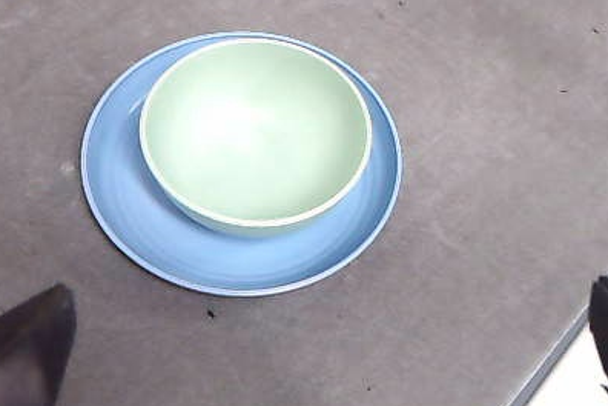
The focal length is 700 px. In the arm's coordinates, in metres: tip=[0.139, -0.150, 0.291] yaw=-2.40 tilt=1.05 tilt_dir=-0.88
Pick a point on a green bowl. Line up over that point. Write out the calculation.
Green bowl: pixel (254, 125)
Going straight down, the gripper lands: below the picture
Gap right in the picture ≈ -0.035 m
Gap up in the picture ≈ 0.255 m
Picture right, in the arm's axes = (cos(yaw), sin(yaw)) = (cos(-2.40), sin(-2.40)) = (-0.737, -0.675)
Picture up, in the arm's axes = (-sin(yaw), cos(yaw)) = (0.675, -0.737)
Move = gap right * picture right + gap up * picture up = -0.035 * (-0.737, -0.675) + 0.255 * (0.675, -0.737) = (0.198, -0.164) m
Goal = tip + move = (0.139, -0.150) + (0.198, -0.164) = (0.337, -0.314) m
Length of the move = sqrt(0.198^2 + (-0.164)^2) = 0.257 m
Lined up before moving (within 0.02 m)? 0.257 >= 0.02, so no
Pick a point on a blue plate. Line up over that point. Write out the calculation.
Blue plate: pixel (148, 228)
Going straight down, the gripper lands: below the picture
Gap right in the picture ≈ -0.092 m
Gap up in the picture ≈ 0.169 m
Picture right, in the arm's axes = (cos(yaw), sin(yaw)) = (cos(-2.40), sin(-2.40)) = (-0.737, -0.675)
Picture up, in the arm's axes = (-sin(yaw), cos(yaw)) = (0.675, -0.737)
Move = gap right * picture right + gap up * picture up = -0.092 * (-0.737, -0.675) + 0.169 * (0.675, -0.737) = (0.182, -0.062) m
Goal = tip + move = (0.139, -0.150) + (0.182, -0.062) = (0.321, -0.212) m
Length of the move = sqrt(0.182^2 + (-0.062)^2) = 0.192 m
Lined up before moving (within 0.02 m)? 0.192 >= 0.02, so no
